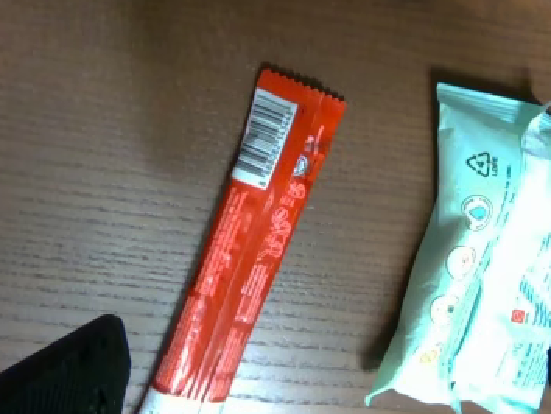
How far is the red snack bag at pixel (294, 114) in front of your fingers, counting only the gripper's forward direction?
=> 10.1 cm
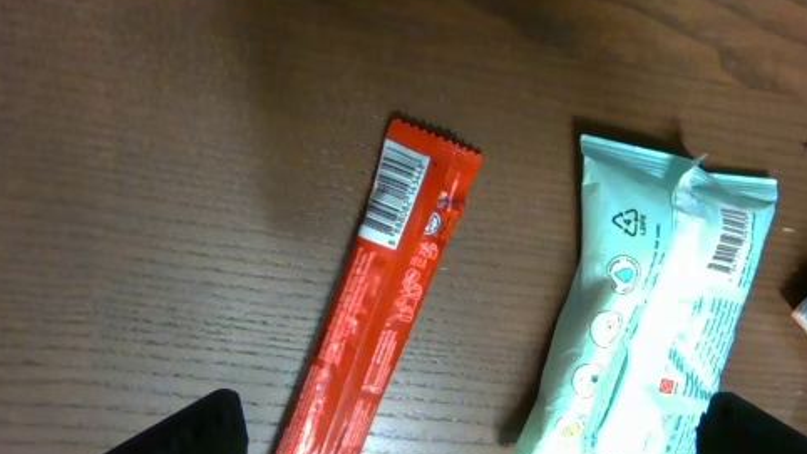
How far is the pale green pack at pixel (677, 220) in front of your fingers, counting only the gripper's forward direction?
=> 9.7 cm
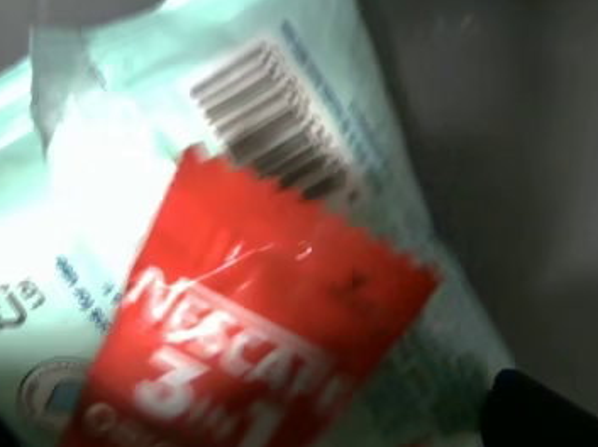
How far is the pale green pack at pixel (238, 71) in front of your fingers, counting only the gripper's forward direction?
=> 0.9 cm
